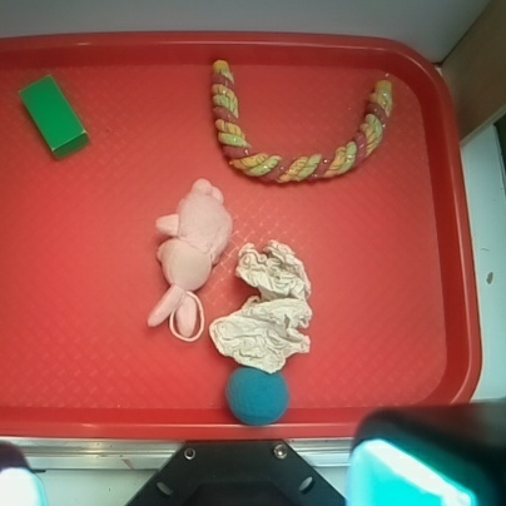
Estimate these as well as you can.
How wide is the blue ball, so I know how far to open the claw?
4.0 cm
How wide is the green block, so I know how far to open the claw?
3.0 cm
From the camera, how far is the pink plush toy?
26.7 cm
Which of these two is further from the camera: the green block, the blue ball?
The green block
